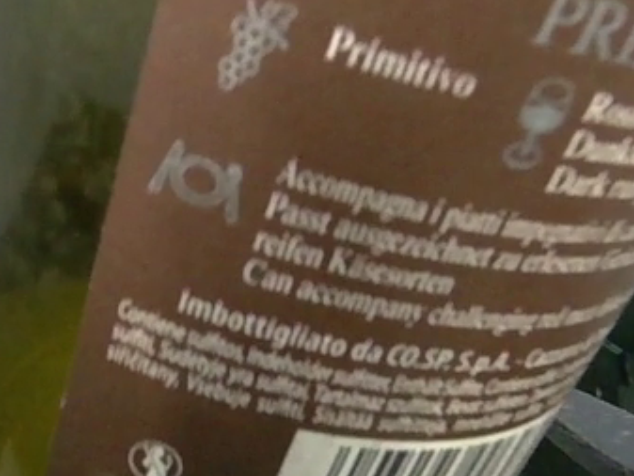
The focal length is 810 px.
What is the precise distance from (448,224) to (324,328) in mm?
11

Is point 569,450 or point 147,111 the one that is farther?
point 569,450

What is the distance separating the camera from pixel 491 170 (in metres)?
0.06

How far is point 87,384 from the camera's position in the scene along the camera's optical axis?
65mm

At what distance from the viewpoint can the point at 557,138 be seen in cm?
5.7

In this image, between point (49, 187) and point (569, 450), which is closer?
point (49, 187)

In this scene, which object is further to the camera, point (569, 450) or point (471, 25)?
point (569, 450)

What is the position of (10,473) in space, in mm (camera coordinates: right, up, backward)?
(-28, -22, -71)

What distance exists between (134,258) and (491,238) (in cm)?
2.6

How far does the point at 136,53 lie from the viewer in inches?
2.17

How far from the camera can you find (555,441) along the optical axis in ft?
0.31

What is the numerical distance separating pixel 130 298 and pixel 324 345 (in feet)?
0.05

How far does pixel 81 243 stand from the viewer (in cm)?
6.1

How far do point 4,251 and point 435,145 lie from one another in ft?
0.12

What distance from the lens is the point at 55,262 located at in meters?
0.06

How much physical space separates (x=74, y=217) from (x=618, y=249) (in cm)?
4.2

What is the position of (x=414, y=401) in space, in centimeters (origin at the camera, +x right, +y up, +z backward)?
(0.7, -1.3, -6.5)

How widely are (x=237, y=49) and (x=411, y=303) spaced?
22 millimetres

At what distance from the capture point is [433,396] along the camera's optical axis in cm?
6.5

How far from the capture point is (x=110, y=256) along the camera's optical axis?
60 mm

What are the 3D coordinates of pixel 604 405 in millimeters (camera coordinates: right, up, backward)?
(35, -21, -107)
